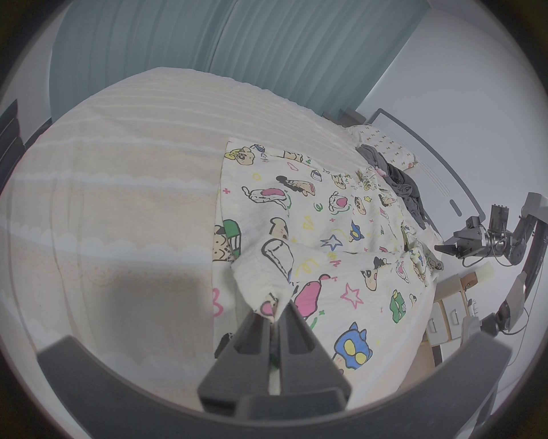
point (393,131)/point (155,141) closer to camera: Point (155,141).
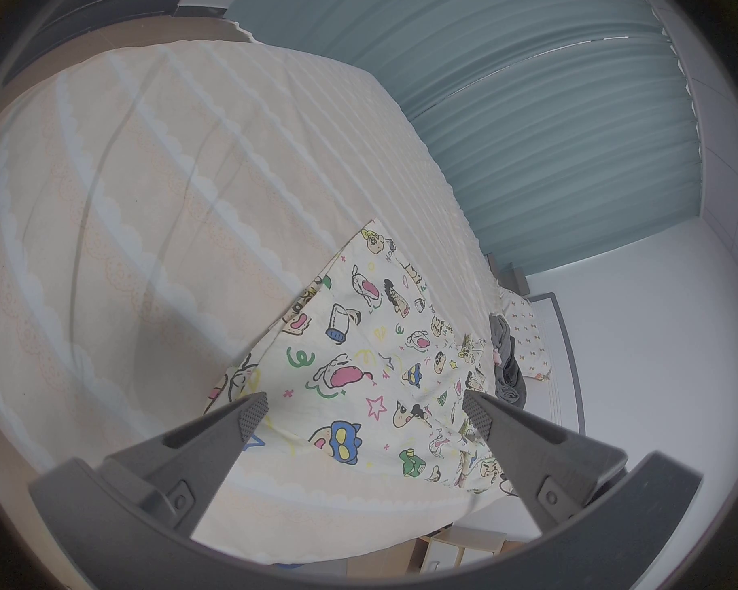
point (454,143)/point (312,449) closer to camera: Point (312,449).
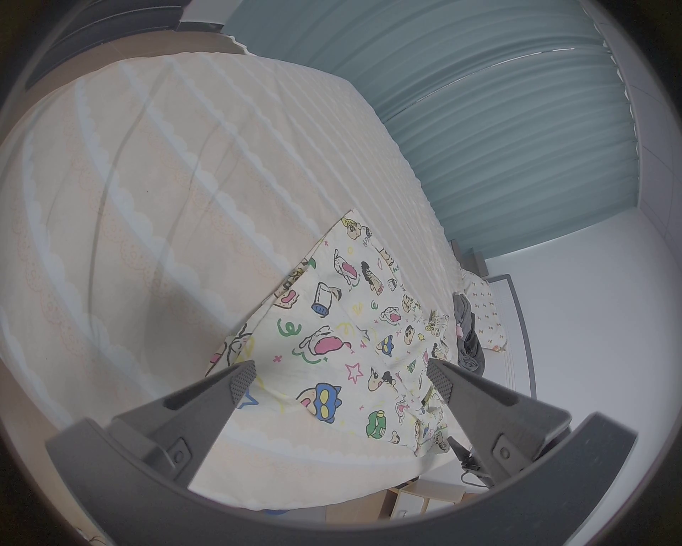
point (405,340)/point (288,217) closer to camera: Point (288,217).
